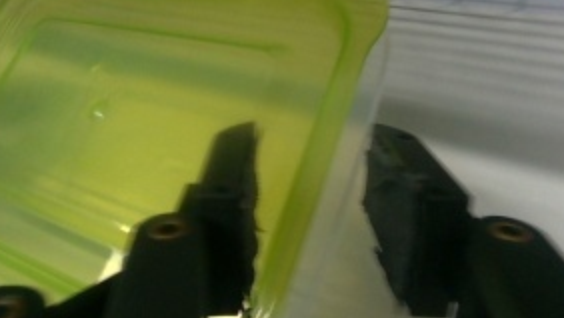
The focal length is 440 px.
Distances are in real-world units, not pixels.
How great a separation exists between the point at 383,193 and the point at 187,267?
0.046 meters

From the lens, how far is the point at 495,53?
176 millimetres

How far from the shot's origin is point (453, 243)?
0.250 feet

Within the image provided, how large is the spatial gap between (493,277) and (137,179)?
0.123 metres

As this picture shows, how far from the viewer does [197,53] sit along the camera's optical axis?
0.553ft

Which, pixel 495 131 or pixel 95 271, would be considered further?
pixel 495 131

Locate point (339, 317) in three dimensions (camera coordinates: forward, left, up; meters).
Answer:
(0.137, -0.018, -0.049)

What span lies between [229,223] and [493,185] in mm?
108

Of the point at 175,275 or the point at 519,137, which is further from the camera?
the point at 519,137

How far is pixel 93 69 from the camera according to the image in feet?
0.573

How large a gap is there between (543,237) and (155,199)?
0.375 ft

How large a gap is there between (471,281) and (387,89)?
0.120 metres

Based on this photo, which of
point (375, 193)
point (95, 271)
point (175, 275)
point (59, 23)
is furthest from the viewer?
point (59, 23)

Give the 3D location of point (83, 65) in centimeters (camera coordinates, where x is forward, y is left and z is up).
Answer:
(17.6, 8.2, 3.9)

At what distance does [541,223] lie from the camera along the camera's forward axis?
0.138 m

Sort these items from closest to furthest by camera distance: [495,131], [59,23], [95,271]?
[95,271] < [495,131] < [59,23]

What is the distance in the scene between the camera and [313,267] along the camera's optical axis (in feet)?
0.481

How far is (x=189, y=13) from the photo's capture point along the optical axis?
0.172 m

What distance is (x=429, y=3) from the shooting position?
0.198 m

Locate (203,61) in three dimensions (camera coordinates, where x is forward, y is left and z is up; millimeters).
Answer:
(167, 31, 38)

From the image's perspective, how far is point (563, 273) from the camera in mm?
62

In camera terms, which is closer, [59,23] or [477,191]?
[477,191]

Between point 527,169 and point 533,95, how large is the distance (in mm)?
32
